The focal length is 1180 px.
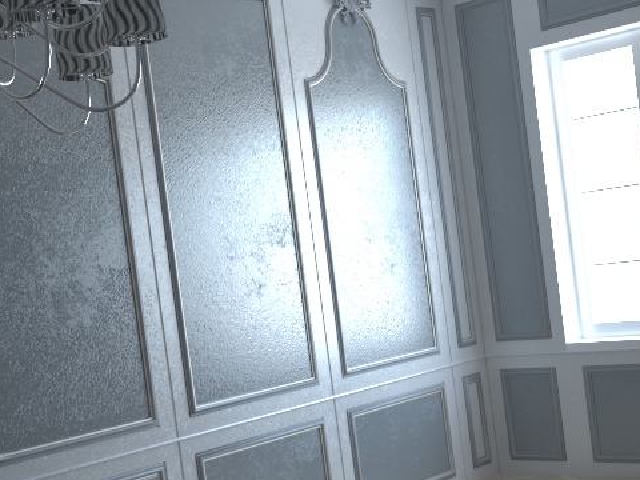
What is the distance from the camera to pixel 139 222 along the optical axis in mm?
4810

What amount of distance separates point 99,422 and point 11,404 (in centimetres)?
42

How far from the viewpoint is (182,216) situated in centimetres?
500

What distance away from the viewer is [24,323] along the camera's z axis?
14.2 ft

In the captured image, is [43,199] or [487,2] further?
[487,2]

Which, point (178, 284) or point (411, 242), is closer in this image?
point (178, 284)

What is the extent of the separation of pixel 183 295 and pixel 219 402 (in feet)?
1.62

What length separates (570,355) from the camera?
6330mm

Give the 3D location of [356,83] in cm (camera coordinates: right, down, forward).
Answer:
(18, -78, 603)

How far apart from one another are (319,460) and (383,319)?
0.86 m

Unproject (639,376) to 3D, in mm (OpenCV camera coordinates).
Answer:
(1600, 693, 6096)

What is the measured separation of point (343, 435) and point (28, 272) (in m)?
1.94

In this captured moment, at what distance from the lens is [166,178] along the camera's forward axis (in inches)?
195

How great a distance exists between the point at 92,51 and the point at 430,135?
164 inches

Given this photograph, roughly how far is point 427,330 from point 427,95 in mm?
1263

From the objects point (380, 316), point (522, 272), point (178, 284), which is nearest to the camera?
point (178, 284)

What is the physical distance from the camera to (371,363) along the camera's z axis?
19.3 ft

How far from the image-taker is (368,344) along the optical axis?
19.3 feet

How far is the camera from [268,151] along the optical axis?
17.9ft

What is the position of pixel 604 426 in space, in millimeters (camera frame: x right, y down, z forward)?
(1467, 967, 6234)

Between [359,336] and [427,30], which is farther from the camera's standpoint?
[427,30]

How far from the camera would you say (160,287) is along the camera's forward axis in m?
4.86

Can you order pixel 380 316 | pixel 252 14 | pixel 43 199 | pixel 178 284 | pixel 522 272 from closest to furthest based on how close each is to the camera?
1. pixel 43 199
2. pixel 178 284
3. pixel 252 14
4. pixel 380 316
5. pixel 522 272
